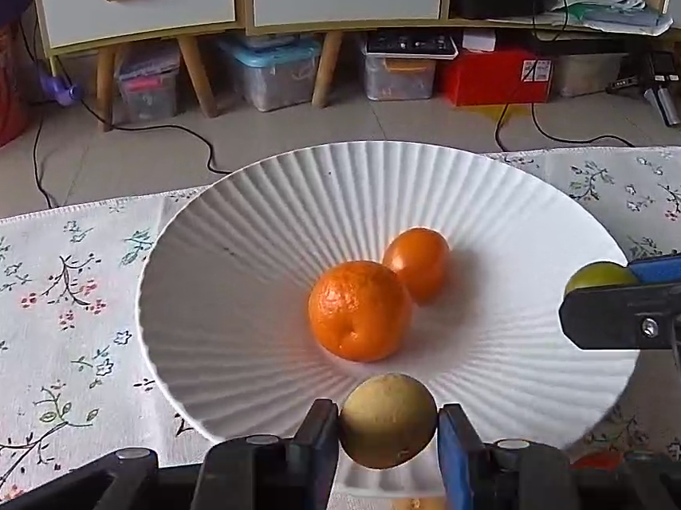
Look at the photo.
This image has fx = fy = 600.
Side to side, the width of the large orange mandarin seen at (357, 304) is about 4.1 cm.
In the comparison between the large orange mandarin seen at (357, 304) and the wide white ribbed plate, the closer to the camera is the large orange mandarin.
